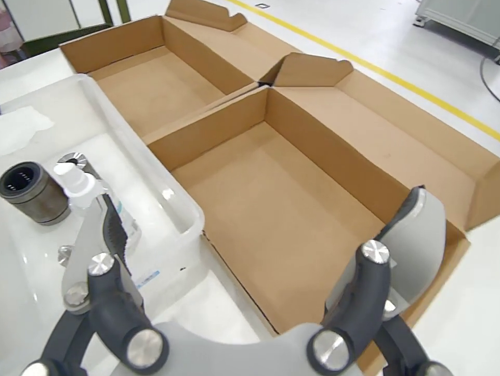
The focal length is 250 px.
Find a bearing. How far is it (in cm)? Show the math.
Pixel: (31, 191)
Opposite edges: (21, 211), (50, 175)
Size in pixels = √((50 − 21)² + (211 − 175)²) = 46 px
Physical size ≈ 5.1 cm
Depth = focal length × physical size / size in pixels = 250 × 5.1 / 46 = 27.7 cm
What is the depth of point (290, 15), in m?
2.20
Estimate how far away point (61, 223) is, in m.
0.32
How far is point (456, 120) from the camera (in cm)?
145.6
